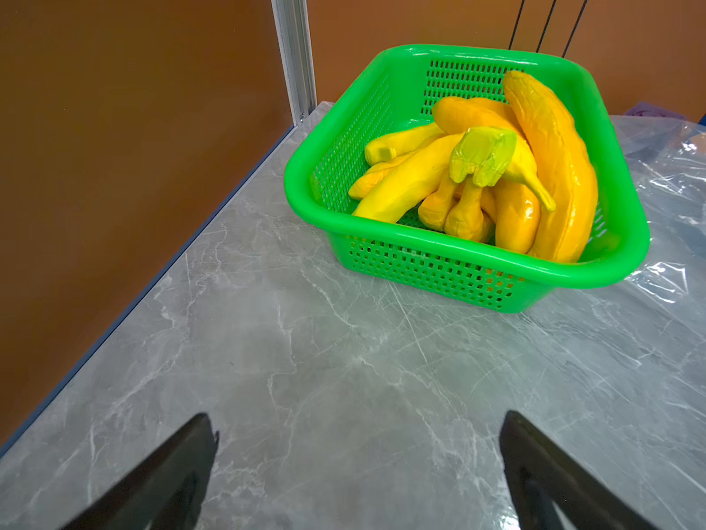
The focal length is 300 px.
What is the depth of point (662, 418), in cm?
21.0
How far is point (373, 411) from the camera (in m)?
0.220
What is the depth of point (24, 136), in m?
0.215
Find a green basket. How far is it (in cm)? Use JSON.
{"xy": [478, 67], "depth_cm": 41.2}
